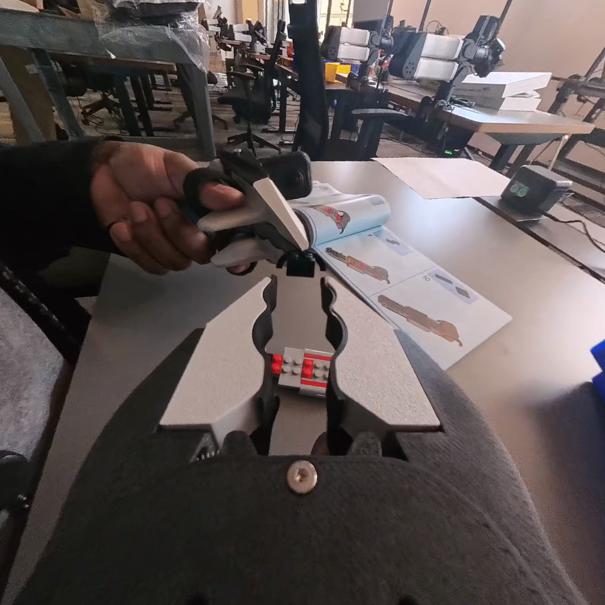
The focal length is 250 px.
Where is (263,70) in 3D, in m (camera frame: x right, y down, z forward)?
(-0.377, -2.253, 2.461)

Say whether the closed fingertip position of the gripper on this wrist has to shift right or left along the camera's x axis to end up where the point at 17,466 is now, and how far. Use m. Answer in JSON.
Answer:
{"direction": "left", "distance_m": 0.153}

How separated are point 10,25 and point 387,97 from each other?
5.441 feet

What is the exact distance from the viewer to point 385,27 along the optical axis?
134.2cm

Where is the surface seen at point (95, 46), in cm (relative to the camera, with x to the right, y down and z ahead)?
(-92.6, -114.8, 113.8)

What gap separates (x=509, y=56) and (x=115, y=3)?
4.384 m

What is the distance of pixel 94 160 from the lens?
0.211 meters

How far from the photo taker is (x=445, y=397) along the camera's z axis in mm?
71

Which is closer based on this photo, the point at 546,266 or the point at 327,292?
the point at 327,292

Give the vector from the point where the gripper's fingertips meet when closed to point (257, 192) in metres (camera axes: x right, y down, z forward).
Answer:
(-0.029, -0.058, 0.015)

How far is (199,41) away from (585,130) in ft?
6.031

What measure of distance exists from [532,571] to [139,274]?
12.25 inches

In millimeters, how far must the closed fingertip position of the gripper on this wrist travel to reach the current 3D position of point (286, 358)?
75

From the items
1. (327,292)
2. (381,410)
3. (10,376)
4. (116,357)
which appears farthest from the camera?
(116,357)

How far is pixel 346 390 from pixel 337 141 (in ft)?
5.388

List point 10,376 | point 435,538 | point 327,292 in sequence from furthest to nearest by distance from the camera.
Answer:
point 10,376 > point 327,292 > point 435,538

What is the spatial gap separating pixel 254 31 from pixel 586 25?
3.461 meters

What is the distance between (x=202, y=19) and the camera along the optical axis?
4147 millimetres

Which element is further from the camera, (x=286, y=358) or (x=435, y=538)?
(x=286, y=358)

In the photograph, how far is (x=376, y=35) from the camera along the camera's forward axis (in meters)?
1.345

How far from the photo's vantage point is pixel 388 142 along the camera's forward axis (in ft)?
12.548

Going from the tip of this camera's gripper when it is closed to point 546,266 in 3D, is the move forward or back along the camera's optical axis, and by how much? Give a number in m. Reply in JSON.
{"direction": "forward", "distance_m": 0.191}

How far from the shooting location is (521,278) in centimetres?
32.0

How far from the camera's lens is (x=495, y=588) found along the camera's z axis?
39 millimetres

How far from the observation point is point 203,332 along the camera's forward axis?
3.62 inches

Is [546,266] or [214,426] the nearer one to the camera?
[214,426]

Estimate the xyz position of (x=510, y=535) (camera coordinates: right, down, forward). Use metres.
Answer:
(0.039, 0.043, 0.047)
